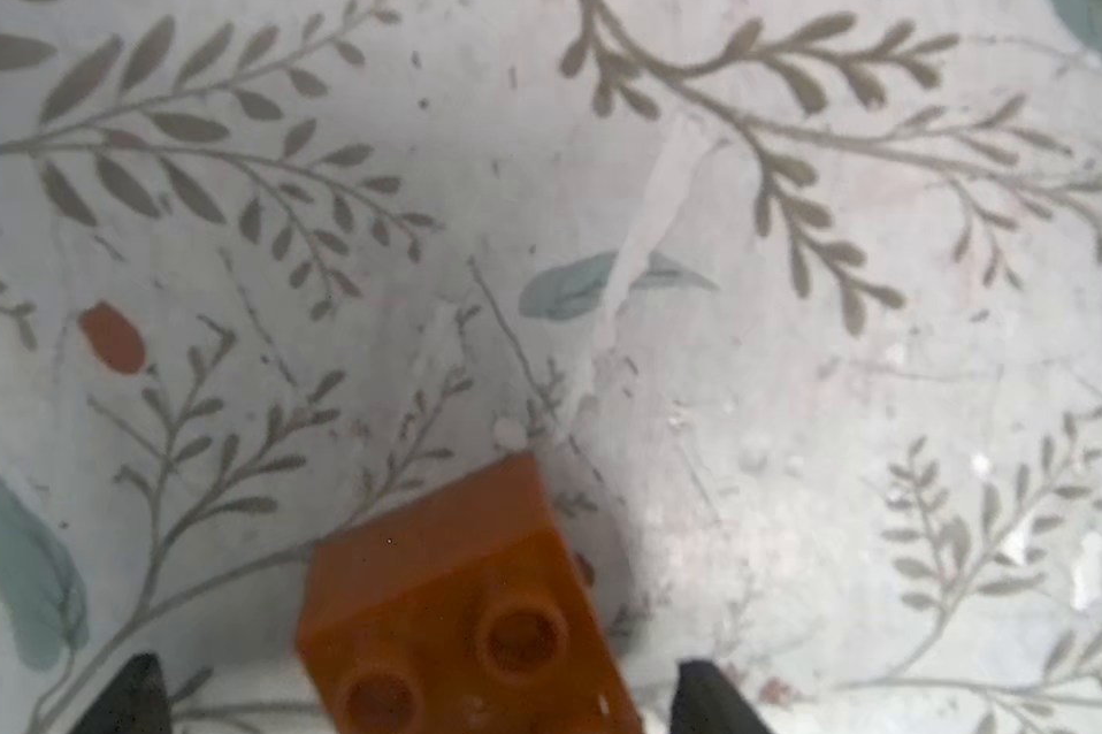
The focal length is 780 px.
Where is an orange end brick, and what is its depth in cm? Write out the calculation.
Location: (456, 652)
Edges: (335, 725), (595, 616)
Size in the image = sqrt((595 - 335)^2 + (725 - 616)^2) = 282 px
Real size ≈ 2.9 cm
Distance from the camera = focal length * real size / size in the image = 780 * 2.9 / 282 = 8.0 cm
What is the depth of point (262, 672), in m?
0.105
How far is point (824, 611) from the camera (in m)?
0.106
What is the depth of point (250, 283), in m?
0.097
